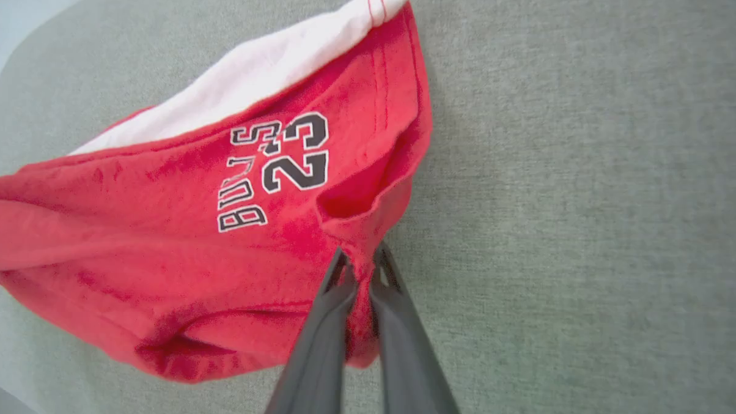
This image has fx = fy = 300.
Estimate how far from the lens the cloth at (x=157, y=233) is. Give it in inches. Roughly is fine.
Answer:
Close to 6 in.
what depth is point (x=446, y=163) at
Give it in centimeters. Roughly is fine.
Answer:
14 cm from the camera.
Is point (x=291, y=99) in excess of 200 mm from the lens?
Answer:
no
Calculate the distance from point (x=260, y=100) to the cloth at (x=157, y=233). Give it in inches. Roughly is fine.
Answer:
Roughly 4 in in a straight line.
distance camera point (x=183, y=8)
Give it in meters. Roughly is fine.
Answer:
It's about 0.24 m away.
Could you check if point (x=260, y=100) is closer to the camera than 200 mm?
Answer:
yes
